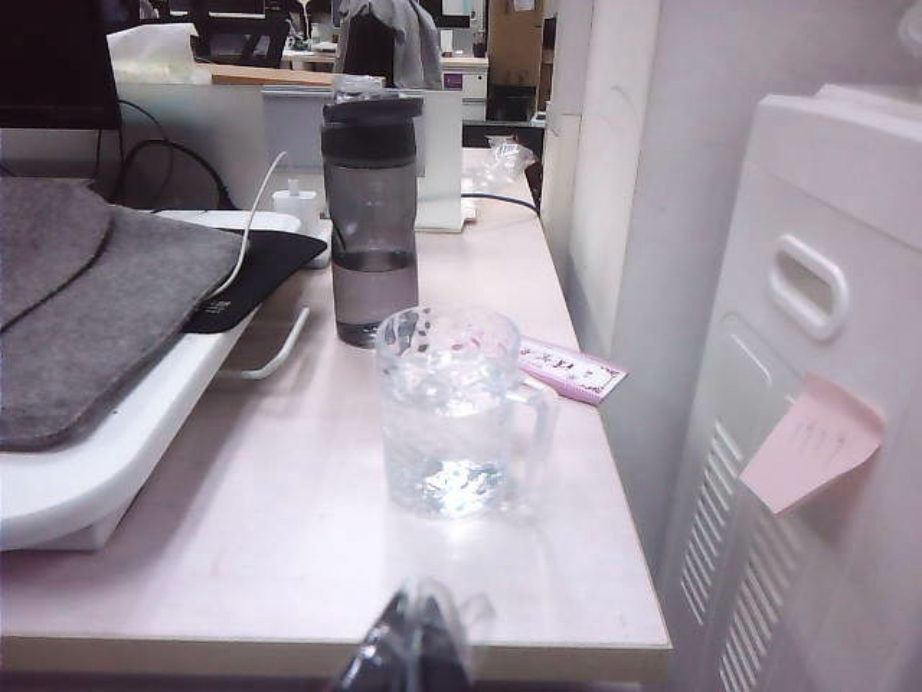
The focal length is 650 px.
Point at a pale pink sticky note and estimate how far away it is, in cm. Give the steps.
Position in the image: (810, 446)
Edges: (773, 513), (853, 397)
Apparent span = √((853 - 773)² + (513 - 397)²) = 141 px
Physical span ≈ 7.2 cm
Depth = focal length × physical span / apparent span = 650 × 7.2 / 141 = 33.2 cm
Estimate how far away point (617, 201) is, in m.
0.57
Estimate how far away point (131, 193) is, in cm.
73.8
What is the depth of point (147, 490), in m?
0.37
